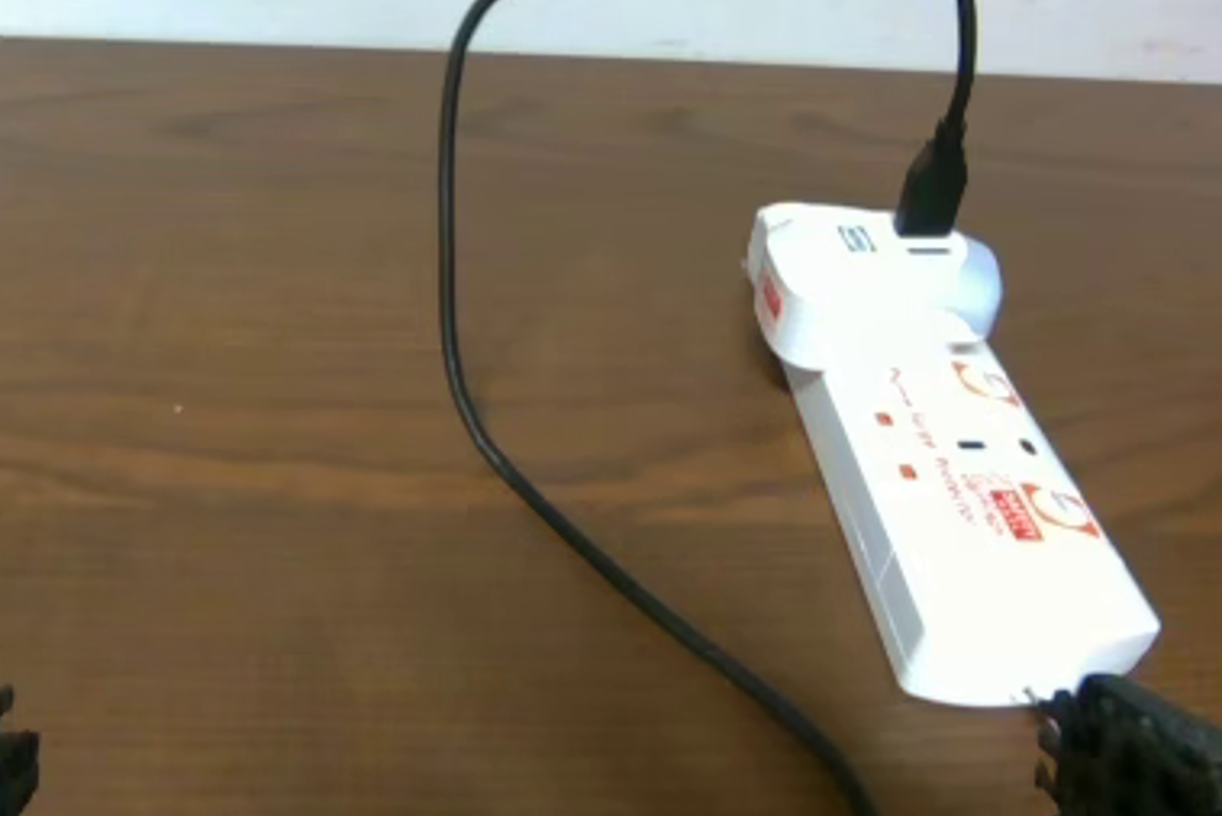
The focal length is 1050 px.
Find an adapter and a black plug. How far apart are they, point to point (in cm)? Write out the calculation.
Adapter: pixel (1010, 607), depth ≈ 23.8 cm
Black plug: pixel (930, 198), depth ≈ 30.7 cm
Difference in the image plane ≈ 10.7 cm
Depth difference = 30.7 - 23.8 = 6.9 cm
Total distance = √(difference in the image plane² + depth difference²) = √(10.7² + 6.9²) = 12.7 cm
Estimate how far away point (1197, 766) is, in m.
0.076
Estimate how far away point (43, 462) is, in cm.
30.8
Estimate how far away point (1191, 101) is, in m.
0.554
